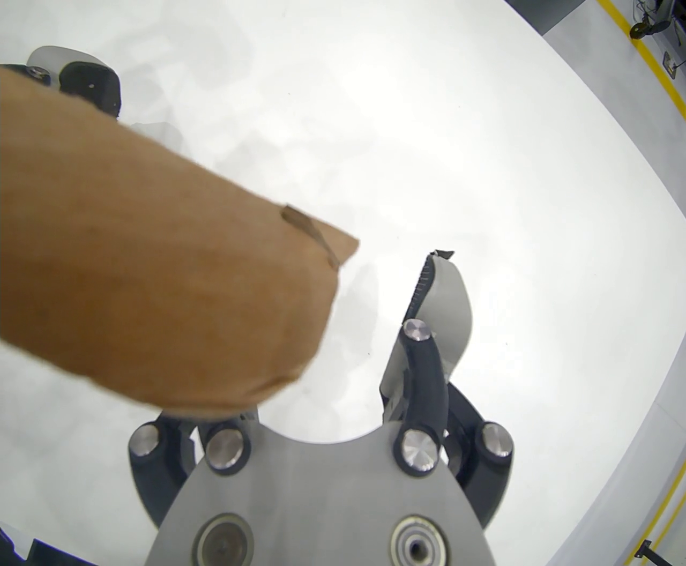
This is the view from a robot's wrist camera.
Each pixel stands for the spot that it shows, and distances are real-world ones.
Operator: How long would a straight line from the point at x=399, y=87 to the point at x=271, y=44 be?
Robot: Looks like 0.095 meters.
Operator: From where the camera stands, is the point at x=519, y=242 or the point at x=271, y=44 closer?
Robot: It's the point at x=271, y=44.
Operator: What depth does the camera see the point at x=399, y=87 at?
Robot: The point at x=399, y=87 sits about 0.188 meters away.
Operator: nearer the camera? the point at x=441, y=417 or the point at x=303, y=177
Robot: The point at x=441, y=417 is the nearer one.
